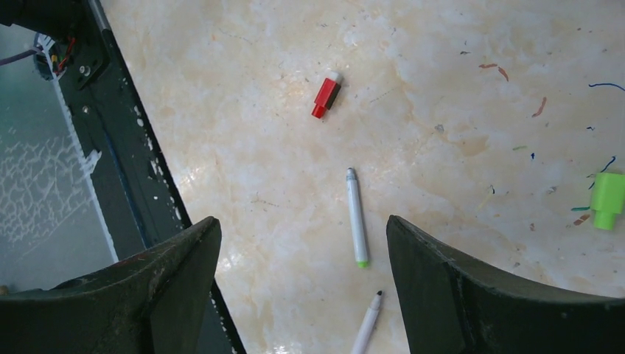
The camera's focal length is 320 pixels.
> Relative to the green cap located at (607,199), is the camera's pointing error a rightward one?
no
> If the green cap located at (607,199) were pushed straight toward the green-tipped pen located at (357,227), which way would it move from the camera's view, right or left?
left
